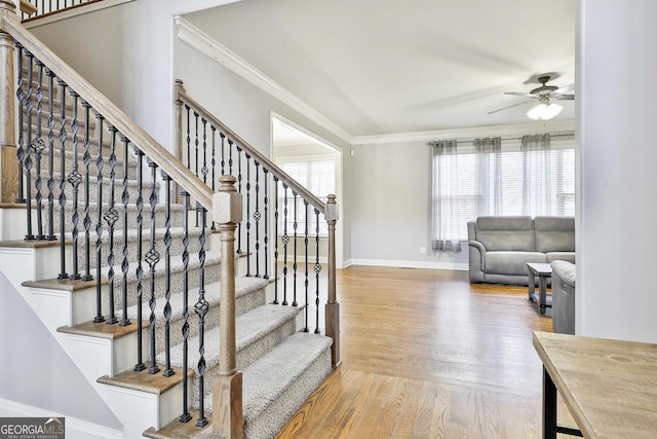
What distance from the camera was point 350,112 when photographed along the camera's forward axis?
5367 mm

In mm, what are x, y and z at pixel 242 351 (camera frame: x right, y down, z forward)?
(-459, 704, 1854)

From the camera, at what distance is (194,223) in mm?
2816

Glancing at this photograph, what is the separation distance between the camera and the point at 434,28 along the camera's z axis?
9.68ft

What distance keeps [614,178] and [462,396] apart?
1.45m

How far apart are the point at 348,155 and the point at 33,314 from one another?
5.91m

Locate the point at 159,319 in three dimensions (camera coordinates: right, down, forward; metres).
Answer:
(-0.83, 0.49, 1.70)

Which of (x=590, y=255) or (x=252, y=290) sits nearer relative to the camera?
(x=590, y=255)

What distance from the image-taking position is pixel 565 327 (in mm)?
2691

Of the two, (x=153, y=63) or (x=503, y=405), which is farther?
(x=153, y=63)

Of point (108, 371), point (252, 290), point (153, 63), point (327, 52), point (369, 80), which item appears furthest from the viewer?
point (369, 80)

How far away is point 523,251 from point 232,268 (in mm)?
5347

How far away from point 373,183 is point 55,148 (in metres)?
5.43

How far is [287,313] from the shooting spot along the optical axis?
2359mm

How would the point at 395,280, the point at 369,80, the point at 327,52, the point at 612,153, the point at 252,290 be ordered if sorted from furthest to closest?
the point at 395,280 > the point at 369,80 > the point at 327,52 > the point at 252,290 > the point at 612,153

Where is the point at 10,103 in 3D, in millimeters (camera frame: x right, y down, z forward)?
(-1623, -592, 1768)

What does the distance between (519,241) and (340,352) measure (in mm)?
4168

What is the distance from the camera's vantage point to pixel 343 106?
5.06 metres

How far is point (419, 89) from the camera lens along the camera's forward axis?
438 cm

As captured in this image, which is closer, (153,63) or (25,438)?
(25,438)

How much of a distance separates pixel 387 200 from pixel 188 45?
191 inches

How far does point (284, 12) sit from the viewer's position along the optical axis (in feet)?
8.99

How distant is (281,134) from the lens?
656 cm
